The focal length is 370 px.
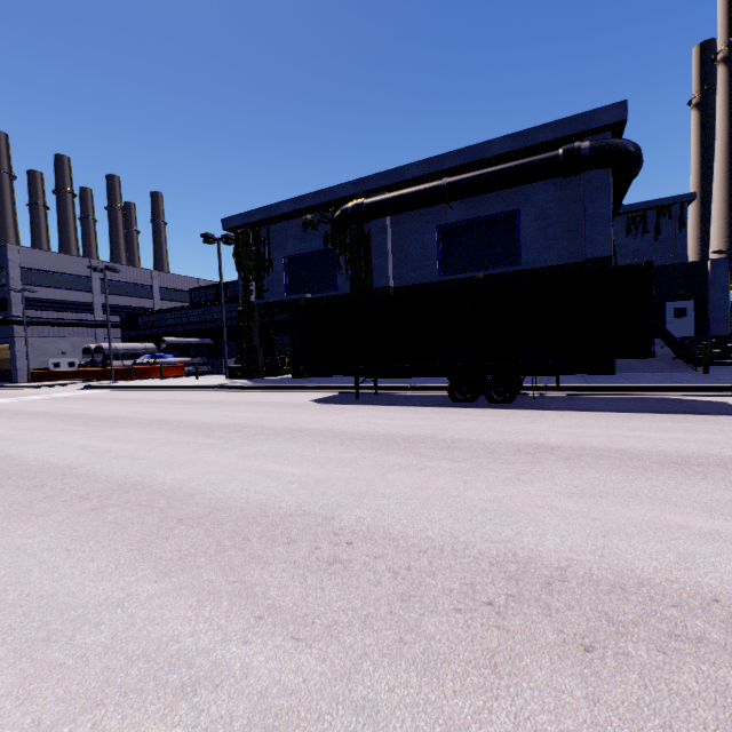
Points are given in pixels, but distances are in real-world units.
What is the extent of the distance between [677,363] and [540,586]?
1875 cm

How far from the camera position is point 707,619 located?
221 centimetres

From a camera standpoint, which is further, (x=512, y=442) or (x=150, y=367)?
(x=150, y=367)

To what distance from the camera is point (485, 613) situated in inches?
92.1

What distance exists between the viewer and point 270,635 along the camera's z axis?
7.36 ft

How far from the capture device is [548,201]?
16438mm

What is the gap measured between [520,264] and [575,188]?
3749 millimetres

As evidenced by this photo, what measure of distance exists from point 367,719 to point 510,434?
238 inches

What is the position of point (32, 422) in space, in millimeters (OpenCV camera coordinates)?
(-10426, 1770, 11445)

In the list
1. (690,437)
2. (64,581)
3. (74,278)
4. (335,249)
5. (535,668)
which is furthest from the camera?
(74,278)

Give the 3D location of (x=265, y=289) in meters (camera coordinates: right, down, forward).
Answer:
(-6.60, -5.02, 24.14)

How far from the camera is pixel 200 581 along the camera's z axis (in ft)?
9.25

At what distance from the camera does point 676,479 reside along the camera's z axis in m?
4.39

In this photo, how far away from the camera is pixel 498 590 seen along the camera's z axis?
2.55 m

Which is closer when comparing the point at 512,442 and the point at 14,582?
the point at 14,582

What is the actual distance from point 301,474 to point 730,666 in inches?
173

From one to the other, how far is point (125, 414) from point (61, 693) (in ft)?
40.0

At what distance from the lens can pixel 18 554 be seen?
3369 mm

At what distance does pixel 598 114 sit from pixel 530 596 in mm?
18491

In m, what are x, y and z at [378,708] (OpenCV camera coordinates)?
(0.06, 1.64, 1.75)

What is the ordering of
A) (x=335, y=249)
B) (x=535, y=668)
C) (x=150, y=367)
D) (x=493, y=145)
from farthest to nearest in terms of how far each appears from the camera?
(x=150, y=367)
(x=335, y=249)
(x=493, y=145)
(x=535, y=668)

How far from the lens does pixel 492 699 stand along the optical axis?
177cm
